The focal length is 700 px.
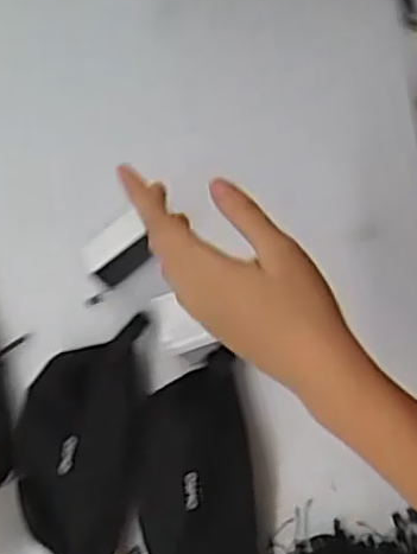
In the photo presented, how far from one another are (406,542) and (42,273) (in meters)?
0.403

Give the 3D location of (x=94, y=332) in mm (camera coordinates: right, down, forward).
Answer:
(-104, 50, 660)

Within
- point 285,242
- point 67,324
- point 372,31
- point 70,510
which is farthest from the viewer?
point 372,31

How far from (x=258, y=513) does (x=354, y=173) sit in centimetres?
39.3

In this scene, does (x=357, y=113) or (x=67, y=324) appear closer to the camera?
(x=67, y=324)

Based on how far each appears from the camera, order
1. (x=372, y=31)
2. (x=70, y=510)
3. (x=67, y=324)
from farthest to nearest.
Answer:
1. (x=372, y=31)
2. (x=67, y=324)
3. (x=70, y=510)

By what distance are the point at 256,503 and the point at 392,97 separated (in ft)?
1.500

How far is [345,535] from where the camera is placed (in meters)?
0.620

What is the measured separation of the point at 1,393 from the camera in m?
0.661

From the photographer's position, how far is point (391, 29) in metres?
0.743

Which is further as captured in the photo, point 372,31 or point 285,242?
point 372,31

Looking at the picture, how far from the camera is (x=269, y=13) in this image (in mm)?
723

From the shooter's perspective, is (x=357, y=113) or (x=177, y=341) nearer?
(x=177, y=341)

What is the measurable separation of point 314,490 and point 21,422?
25.9 centimetres

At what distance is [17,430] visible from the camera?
614 millimetres

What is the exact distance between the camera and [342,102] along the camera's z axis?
774 millimetres

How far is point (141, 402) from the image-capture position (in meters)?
0.637

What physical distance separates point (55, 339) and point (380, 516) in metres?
0.330

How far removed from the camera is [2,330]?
2.197ft

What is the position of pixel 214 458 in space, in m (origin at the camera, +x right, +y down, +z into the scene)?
(0.006, 0.159, 0.637)

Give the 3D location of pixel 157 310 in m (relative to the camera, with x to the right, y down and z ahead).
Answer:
(-0.047, 0.030, 0.665)

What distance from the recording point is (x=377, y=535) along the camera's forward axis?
615 millimetres

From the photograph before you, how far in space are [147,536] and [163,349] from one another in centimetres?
15.5
